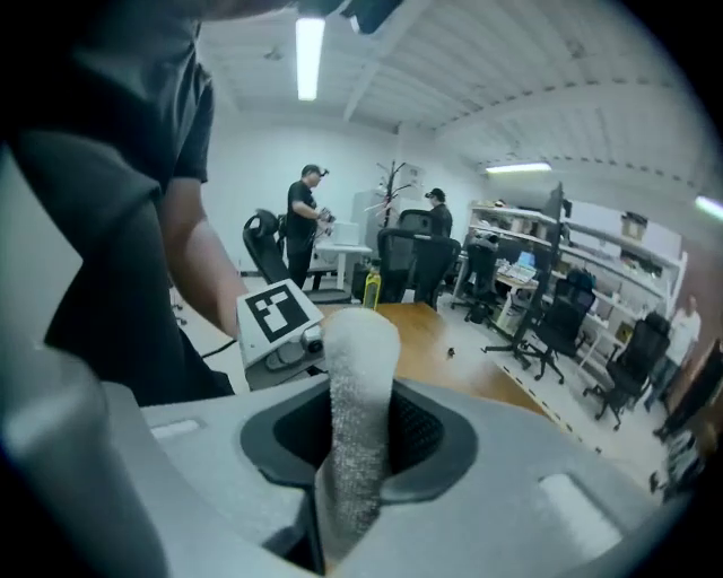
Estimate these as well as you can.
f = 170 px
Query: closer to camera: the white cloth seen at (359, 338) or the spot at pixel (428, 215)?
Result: white cloth seen at (359, 338)
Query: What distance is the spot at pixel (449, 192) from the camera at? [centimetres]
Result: 284.1
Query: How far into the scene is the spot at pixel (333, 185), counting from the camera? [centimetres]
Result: 235.4
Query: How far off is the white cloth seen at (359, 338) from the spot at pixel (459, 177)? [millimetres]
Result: 4024
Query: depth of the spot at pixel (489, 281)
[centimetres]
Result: 189.3
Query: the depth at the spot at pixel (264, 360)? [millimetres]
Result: 141
